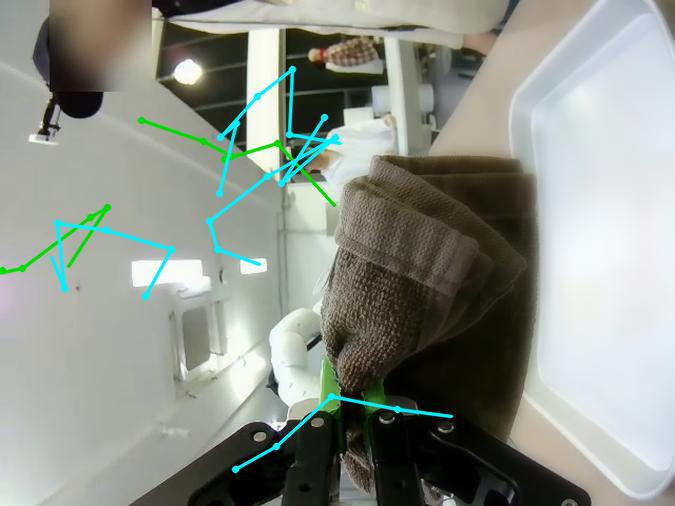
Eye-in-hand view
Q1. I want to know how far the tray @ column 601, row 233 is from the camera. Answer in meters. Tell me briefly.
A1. I'd say 0.28 metres.

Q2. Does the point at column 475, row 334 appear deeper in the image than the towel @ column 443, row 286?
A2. yes

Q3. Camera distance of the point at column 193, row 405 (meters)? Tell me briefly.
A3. About 2.99 metres.

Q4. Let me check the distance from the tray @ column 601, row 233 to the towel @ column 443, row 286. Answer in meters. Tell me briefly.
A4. Straight line: 0.27 metres.

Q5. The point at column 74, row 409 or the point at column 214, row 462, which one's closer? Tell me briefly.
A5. The point at column 214, row 462 is closer.

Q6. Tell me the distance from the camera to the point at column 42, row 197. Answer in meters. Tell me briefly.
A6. I'd say 1.57 metres.

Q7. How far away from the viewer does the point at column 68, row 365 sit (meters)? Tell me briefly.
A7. Estimated at 1.67 metres.

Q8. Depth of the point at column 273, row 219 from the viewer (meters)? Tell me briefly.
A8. Somewhere near 5.82 metres.

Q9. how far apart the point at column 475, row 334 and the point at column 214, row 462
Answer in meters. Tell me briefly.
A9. Approximately 0.09 metres.

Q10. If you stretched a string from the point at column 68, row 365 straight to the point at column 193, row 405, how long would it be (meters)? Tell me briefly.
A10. Looks like 1.50 metres.

